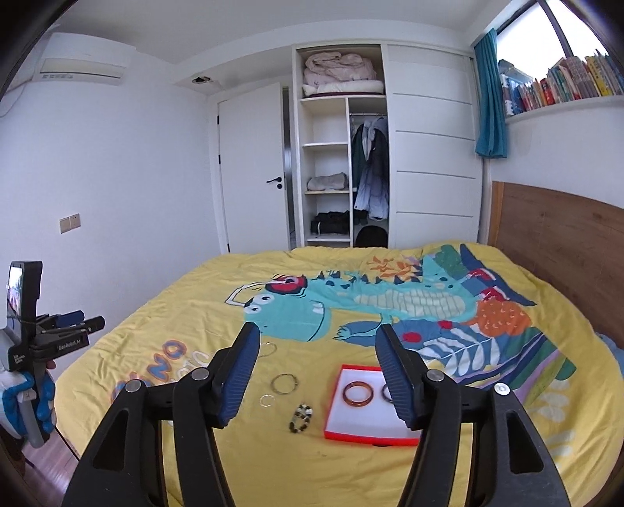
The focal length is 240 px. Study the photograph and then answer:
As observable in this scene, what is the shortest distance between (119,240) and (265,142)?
155.7 centimetres

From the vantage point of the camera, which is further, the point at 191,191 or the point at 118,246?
the point at 191,191

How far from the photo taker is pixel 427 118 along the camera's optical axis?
1348 mm

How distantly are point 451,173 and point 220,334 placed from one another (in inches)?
68.65

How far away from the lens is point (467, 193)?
1.49 meters

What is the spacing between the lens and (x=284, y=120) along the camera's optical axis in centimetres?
196.3

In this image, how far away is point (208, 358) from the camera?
2.086 feet

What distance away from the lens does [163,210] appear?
1.75 meters

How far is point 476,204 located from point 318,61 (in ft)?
5.55

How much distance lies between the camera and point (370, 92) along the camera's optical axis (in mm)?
1433

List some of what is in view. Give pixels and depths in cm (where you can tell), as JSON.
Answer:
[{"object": "white door", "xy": [254, 168], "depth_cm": 218.1}, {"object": "amber bangle", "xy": [358, 394]}, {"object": "dark bangle", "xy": [384, 392]}, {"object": "wooden headboard", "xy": [554, 250]}, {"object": "tray", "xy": [363, 421], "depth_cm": 44.2}, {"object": "open wardrobe", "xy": [343, 156]}]

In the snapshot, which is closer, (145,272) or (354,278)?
(354,278)

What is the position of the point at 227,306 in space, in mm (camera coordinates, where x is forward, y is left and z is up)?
(922, 367, -166)

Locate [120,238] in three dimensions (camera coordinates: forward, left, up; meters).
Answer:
(1.313, 1.441, 0.203)

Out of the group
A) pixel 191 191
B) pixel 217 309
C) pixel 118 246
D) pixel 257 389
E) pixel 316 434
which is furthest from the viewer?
pixel 191 191

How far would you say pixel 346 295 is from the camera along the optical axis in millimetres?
965

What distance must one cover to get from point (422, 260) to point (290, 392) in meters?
0.97

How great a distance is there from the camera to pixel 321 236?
1937mm
